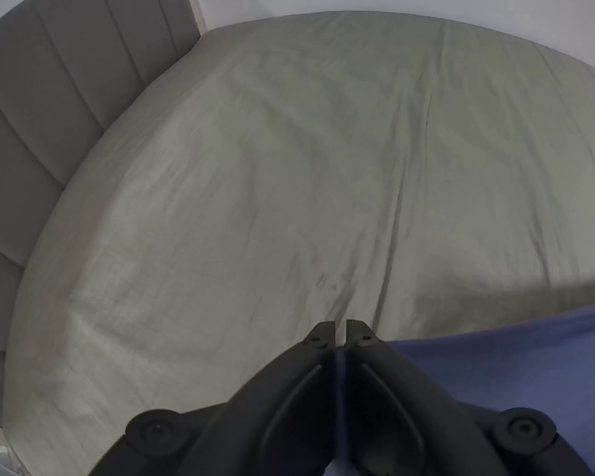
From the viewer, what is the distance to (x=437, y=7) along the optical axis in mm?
443

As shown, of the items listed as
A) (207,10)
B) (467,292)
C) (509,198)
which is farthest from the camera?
(207,10)

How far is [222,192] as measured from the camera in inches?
10.42

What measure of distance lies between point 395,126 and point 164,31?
25.77 inches

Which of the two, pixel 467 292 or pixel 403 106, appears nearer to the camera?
pixel 467 292

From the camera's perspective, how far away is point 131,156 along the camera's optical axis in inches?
13.60

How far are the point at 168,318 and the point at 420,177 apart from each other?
267 millimetres

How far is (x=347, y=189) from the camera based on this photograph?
23.6cm

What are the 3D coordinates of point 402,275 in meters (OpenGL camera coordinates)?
(0.080, -0.030, -0.189)

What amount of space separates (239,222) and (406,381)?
204 millimetres

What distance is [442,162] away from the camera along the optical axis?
231 millimetres

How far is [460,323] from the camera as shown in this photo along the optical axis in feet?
0.531

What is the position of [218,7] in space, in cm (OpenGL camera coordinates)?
(-28.0, 69.4, -57.8)

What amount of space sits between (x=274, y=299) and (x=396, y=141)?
204 mm

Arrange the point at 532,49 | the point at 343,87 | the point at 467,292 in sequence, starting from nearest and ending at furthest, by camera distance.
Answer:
the point at 467,292 → the point at 343,87 → the point at 532,49

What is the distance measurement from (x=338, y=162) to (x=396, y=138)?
2.89 inches

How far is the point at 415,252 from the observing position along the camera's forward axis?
0.641 ft

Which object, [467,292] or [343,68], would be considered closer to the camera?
[467,292]

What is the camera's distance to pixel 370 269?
0.646ft

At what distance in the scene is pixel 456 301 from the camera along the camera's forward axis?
6.69 inches

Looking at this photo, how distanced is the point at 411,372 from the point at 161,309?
0.218m

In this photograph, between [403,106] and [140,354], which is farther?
[403,106]

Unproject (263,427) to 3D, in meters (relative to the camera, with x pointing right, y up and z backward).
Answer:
(-0.010, -0.046, -0.054)
